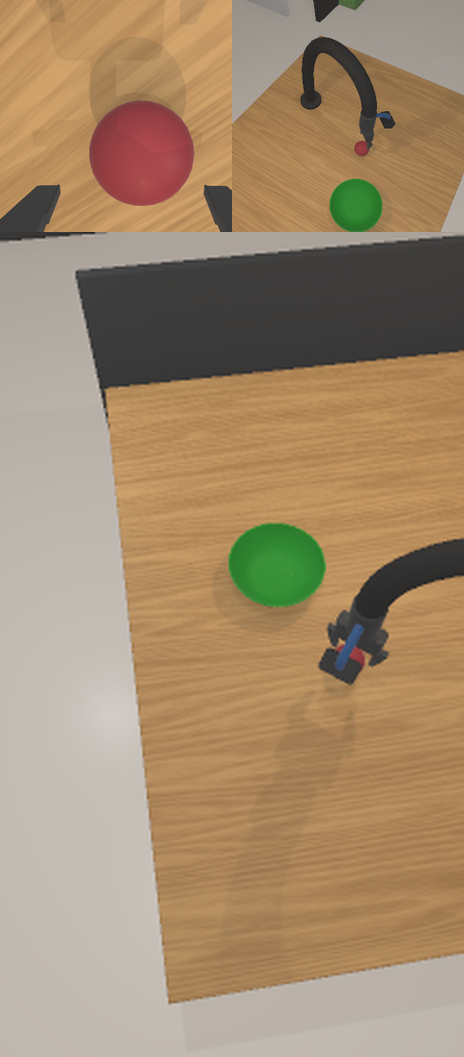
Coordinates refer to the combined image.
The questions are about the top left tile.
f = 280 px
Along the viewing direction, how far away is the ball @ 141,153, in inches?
about 5.0 in
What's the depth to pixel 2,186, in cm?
about 20.6 cm
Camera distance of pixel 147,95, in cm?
about 17.3 cm
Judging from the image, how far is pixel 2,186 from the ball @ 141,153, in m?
about 0.126 m
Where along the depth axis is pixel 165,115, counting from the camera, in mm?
about 139 mm
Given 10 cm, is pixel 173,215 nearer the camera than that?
no
